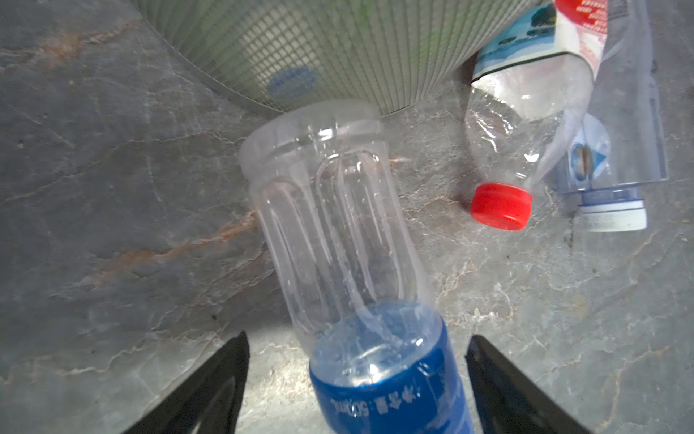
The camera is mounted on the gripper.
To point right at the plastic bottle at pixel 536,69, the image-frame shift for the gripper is up.
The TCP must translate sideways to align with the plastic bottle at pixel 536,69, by 107 mm to the right.
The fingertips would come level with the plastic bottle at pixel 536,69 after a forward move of 95 mm.
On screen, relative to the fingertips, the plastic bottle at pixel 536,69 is higher.
